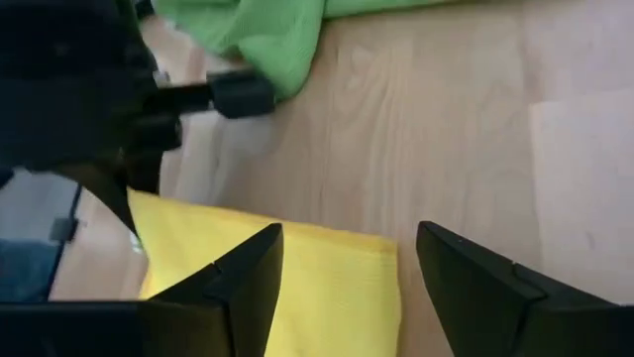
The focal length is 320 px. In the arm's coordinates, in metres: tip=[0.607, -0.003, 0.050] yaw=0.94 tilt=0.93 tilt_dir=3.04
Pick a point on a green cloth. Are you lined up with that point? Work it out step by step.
Green cloth: pixel (264, 30)
Where the gripper would land, going straight down: (393, 253)
Offset right in the picture ≈ -0.066 m
Offset up in the picture ≈ 0.149 m
Picture right, in the arm's axes = (cos(yaw), sin(yaw)) = (cos(0.94), sin(0.94)) = (0.590, 0.808)
Picture up, in the arm's axes = (-sin(yaw), cos(yaw)) = (-0.808, 0.590)
Move = offset right × picture right + offset up × picture up = -0.066 × (0.590, 0.808) + 0.149 × (-0.808, 0.590) = (-0.159, 0.035) m
Goal = tip + move = (0.607, -0.003) + (-0.159, 0.035) = (0.448, 0.032) m
Length of the move = √((-0.159)² + 0.035²) = 0.163 m
Lined up (within 0.02 m)? 0.163 ≥ 0.02, so no
